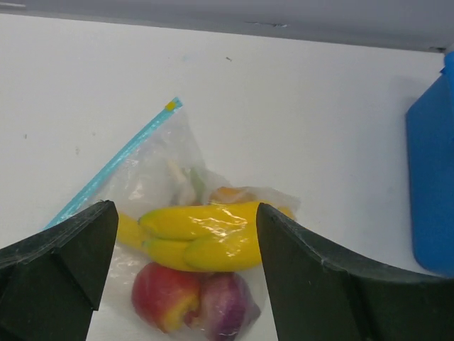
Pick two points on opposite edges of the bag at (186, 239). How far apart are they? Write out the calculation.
True size ~ 27.9 cm
Edges: (102, 169), (263, 304)
Size in the image = sqrt((263 - 102)**2 + (304 - 169)**2) = 210 px
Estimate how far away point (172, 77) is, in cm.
52.8
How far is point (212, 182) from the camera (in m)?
0.46
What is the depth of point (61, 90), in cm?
47.1
